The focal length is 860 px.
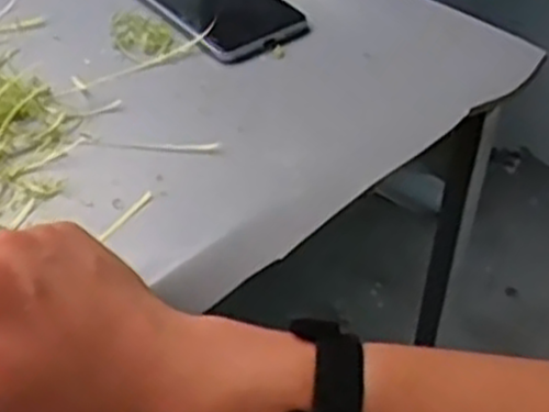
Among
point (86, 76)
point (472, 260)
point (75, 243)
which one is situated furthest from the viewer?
point (472, 260)

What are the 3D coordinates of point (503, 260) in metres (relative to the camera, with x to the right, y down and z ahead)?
(0.447, 0.108, 1.713)

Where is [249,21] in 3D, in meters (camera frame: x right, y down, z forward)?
(-0.018, -0.130, 0.609)

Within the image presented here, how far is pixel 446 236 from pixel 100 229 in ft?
1.063

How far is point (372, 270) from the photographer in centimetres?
171.7

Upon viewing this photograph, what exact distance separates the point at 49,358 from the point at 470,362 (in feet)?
0.585

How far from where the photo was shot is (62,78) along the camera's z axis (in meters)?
0.572

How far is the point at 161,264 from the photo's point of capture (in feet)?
1.484

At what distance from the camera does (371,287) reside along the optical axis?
1.695m

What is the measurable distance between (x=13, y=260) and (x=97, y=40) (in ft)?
0.960

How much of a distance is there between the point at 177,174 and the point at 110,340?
0.531ft

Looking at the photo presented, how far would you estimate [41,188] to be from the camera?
1.569 ft

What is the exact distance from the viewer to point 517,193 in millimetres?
1885

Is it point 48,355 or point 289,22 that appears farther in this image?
point 289,22

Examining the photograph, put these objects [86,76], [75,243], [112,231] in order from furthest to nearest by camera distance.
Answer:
[86,76] > [112,231] > [75,243]

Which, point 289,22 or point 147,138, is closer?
point 147,138

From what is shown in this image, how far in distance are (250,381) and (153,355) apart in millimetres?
41

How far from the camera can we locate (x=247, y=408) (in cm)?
34.4

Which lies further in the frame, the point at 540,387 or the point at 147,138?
the point at 147,138

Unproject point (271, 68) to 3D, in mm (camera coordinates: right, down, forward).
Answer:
(-2, -91, 576)

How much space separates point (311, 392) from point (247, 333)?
0.043m

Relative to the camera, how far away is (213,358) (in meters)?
0.356

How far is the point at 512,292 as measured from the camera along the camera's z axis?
1632mm
